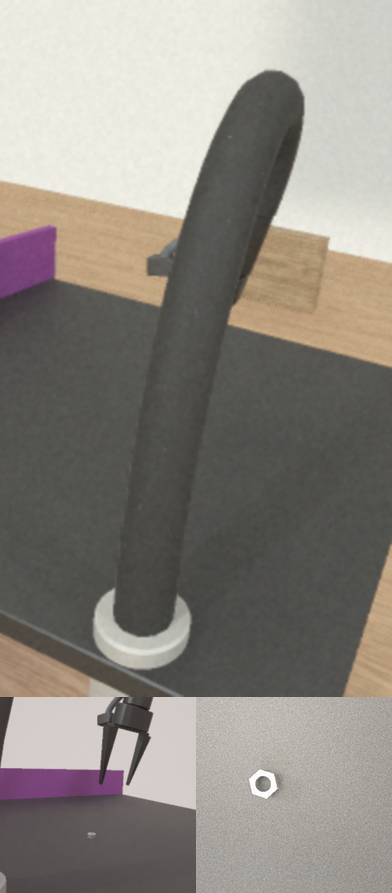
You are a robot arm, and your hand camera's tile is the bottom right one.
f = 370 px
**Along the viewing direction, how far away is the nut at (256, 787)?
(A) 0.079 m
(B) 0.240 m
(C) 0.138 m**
(B)

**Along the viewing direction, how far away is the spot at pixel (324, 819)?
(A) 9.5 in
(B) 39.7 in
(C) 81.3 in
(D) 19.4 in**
(A)

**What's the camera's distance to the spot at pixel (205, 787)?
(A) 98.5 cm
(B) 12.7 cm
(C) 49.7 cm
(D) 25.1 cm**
(D)

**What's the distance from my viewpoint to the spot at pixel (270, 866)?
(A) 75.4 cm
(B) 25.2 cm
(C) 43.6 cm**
(B)

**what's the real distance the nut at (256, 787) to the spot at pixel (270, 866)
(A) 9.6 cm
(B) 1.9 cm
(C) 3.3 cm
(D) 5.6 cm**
(D)

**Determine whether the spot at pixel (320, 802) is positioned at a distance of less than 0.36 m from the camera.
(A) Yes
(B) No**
(A)

